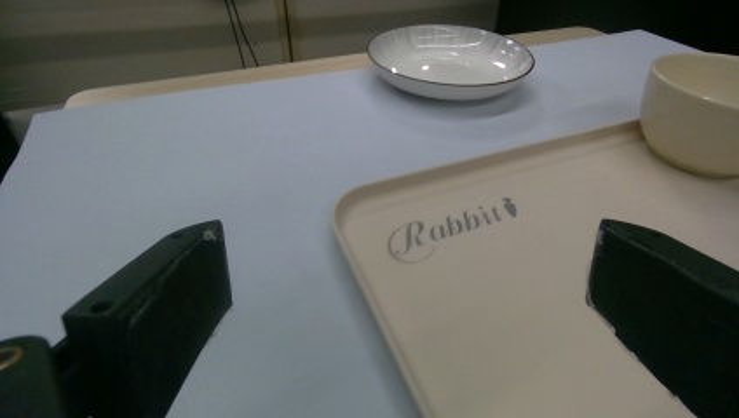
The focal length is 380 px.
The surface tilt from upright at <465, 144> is 90 degrees.
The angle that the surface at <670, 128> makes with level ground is 75 degrees.
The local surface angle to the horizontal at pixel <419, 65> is 3 degrees.
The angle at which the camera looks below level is 42 degrees.
